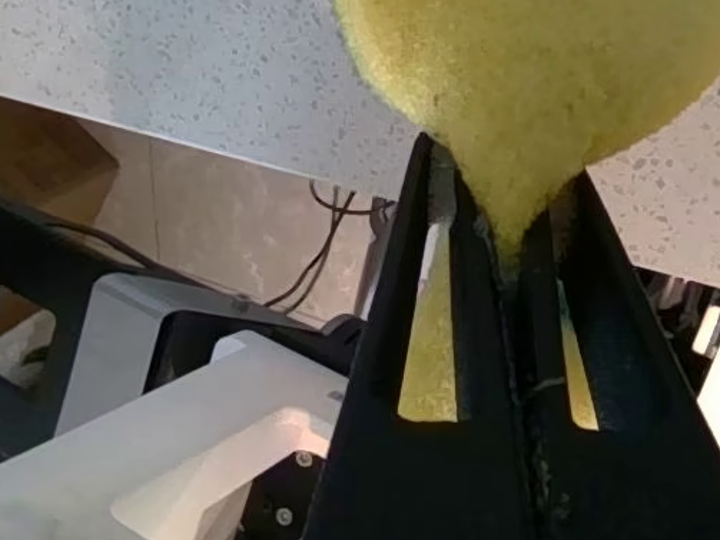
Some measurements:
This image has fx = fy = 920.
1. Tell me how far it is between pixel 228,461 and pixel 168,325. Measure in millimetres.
roughly 129 millimetres
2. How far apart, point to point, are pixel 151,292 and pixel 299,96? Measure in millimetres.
roughly 182 millimetres
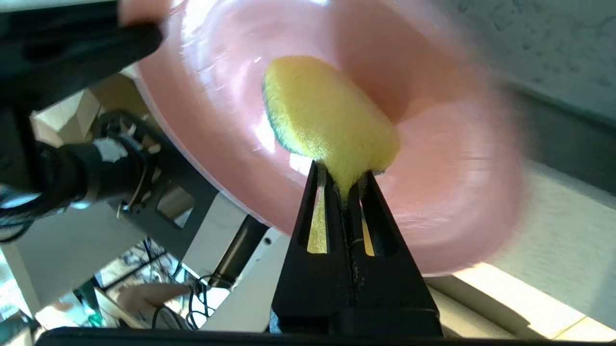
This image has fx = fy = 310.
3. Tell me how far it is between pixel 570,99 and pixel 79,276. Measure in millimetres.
roughly 1731 millimetres
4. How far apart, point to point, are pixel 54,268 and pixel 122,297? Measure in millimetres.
roughly 485 millimetres
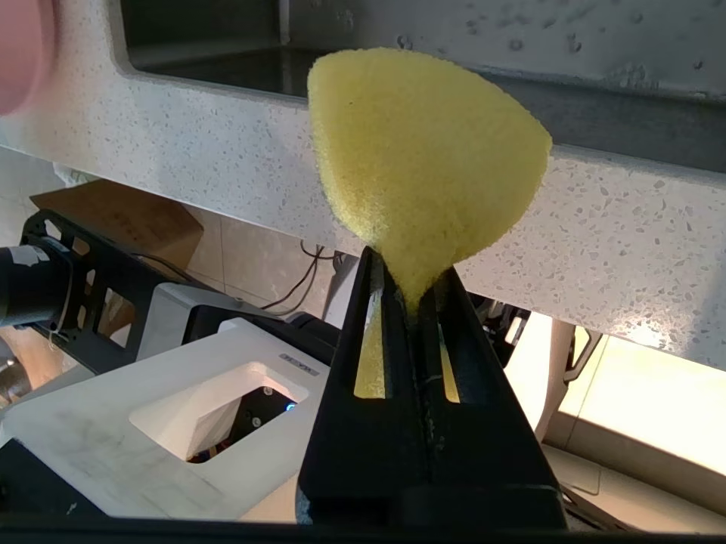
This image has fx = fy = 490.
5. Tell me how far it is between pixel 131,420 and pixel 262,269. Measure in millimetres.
roughly 1322 millimetres
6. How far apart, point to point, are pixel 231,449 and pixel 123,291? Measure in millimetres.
roughly 300 millimetres
